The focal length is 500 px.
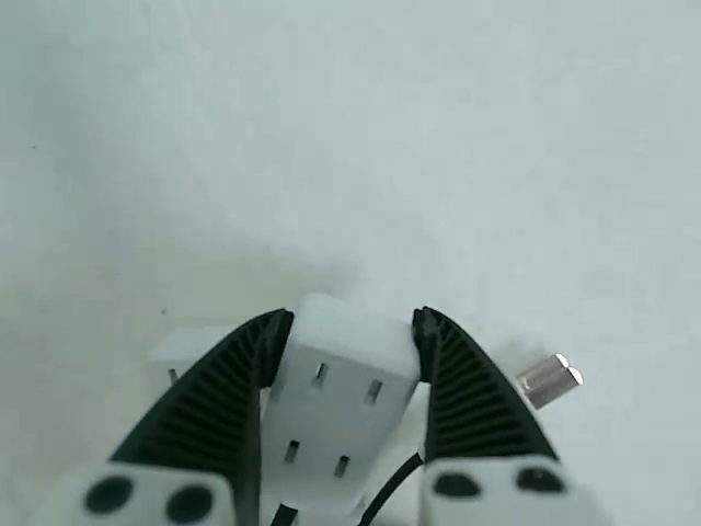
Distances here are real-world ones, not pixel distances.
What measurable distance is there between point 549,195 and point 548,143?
17mm

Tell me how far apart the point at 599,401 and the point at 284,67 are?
15.6 centimetres

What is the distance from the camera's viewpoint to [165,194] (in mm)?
176

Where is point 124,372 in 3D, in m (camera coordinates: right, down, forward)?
(-0.084, 0.045, 0.192)

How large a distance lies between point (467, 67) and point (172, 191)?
0.353ft

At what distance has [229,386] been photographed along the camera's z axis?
0.098m

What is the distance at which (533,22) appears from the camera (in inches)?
6.14

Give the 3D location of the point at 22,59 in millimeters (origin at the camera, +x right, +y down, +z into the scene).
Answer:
(-112, -68, 173)

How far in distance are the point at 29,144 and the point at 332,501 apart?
160 millimetres

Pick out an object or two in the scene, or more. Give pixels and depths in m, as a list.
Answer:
- white worktop [438, 132]: 0.162 m
- white socket block [345, 400]: 0.119 m

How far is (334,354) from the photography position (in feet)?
0.376

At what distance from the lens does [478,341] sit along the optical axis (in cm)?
17.3

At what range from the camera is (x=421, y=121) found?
0.532 ft

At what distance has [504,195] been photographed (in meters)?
0.163

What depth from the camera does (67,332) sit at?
0.627 feet
